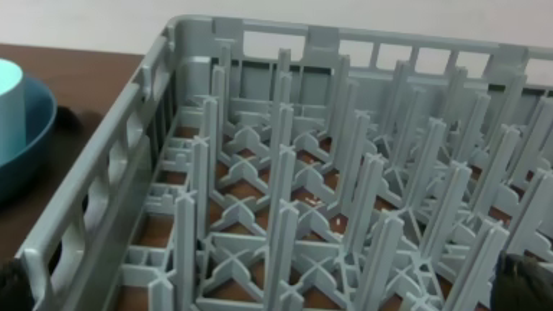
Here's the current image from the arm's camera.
1. Which lies at the greater depth: the point at [343, 39] or the point at [392, 275]?
A: the point at [392, 275] B: the point at [343, 39]
B
2. How far does the point at [317, 92] lie from the point of view of this shot?
A: 15.4 cm B: 26.6 cm C: 45.8 cm
C
3. Now determine: the point at [66, 195] or the point at [402, 285], which is farther from the camera?
A: the point at [66, 195] B: the point at [402, 285]
B
4. Depth reading at the point at [153, 111]?
A: 52.4 cm B: 35.4 cm
B
5. Work out how far the point at [317, 92] is from the point at [343, 39].
A: 5.6 cm B: 2.6 cm
A
